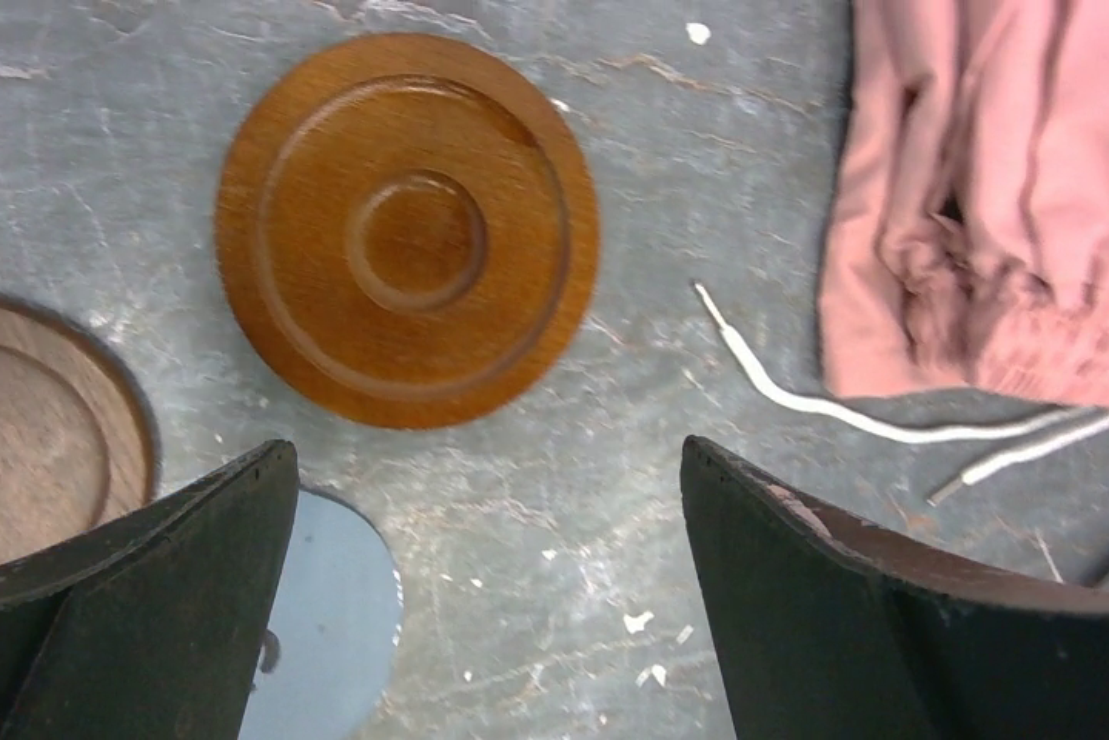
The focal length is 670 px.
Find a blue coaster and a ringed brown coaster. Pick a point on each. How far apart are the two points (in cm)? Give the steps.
Blue coaster: at (336, 615), depth ≈ 20.3 cm
Ringed brown coaster: at (408, 201), depth ≈ 18.8 cm
Offset in the image plane ≈ 12.5 cm
Depth offset = 20.3 − 18.8 = 1.5 cm
Straight-line distance = √(offset in the image plane² + depth offset²) = √(12.5² + 1.5²) = 12.6 cm
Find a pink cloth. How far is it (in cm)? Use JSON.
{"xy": [985, 304], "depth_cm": 21.5}
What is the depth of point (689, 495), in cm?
14.2
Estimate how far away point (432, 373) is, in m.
0.20
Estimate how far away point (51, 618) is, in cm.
6.7
